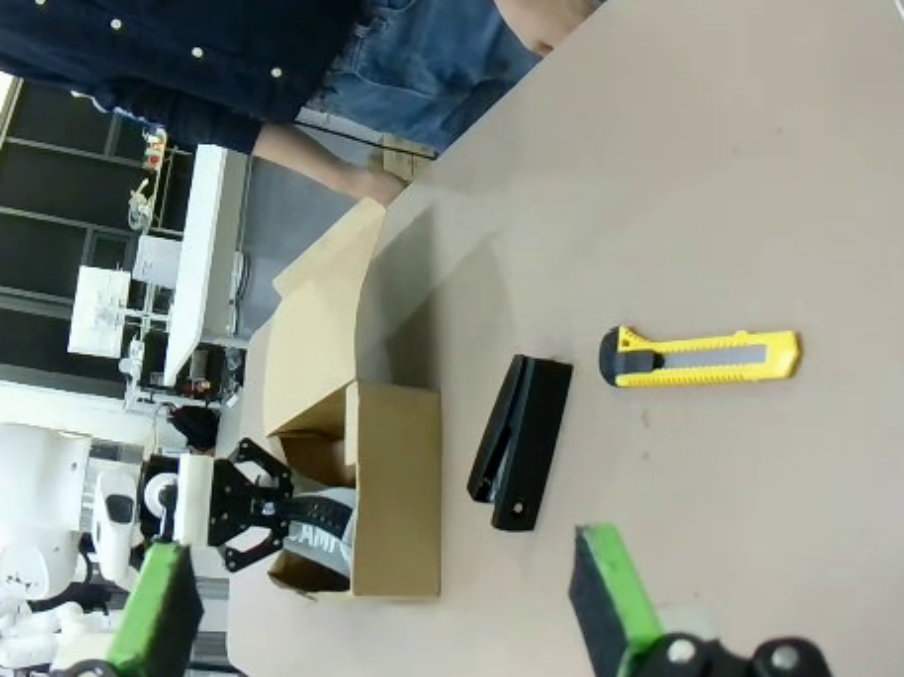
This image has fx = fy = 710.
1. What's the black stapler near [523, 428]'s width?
4.9 centimeters
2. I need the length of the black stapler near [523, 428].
11.9 centimeters
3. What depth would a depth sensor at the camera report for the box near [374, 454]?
59.4 centimeters
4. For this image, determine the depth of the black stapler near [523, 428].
46.6 centimeters
